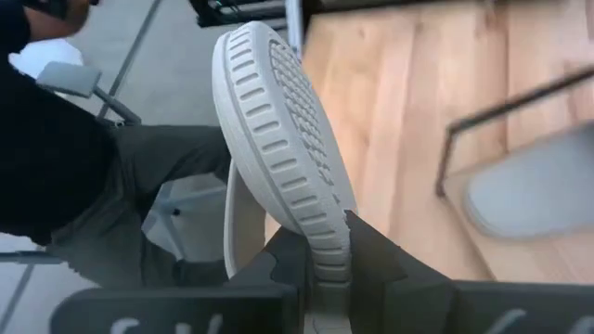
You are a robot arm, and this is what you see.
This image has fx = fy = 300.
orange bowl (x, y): Not in frame
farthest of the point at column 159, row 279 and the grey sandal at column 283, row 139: The point at column 159, row 279
